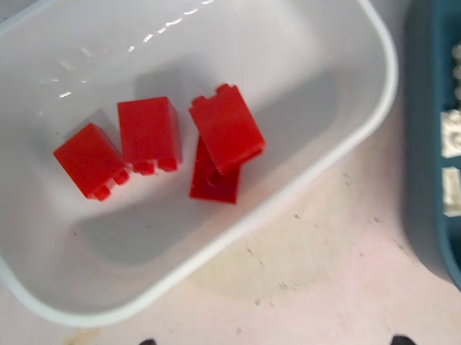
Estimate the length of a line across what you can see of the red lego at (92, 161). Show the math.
Real span ≈ 4.1 cm
Edges: (73, 136), (111, 187)
Apparent span = √((111 - 73)² + (187 - 136)²) = 64 px
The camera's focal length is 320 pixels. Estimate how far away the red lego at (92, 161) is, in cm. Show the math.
Distance from the camera = focal length × real span / apparent span = 320 × 4.1 / 64 = 20.5 cm
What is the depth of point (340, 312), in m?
0.238
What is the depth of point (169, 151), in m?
0.208
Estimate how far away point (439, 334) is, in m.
0.242
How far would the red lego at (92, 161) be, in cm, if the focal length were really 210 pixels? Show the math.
Distance from the camera = focal length × real span / apparent span = 210 × 4.1 / 64 = 13.5 cm
